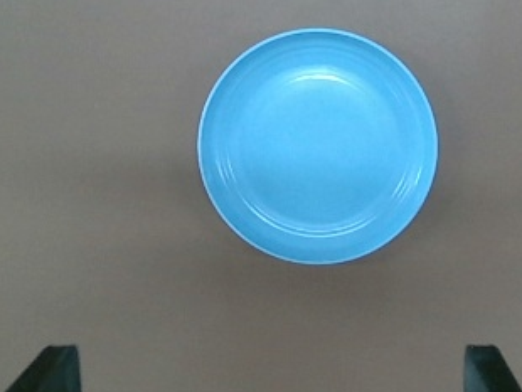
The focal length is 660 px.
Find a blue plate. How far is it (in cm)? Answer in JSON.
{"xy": [319, 132], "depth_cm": 55.6}
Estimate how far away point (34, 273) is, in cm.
57.7
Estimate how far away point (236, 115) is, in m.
0.549
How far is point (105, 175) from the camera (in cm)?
56.7
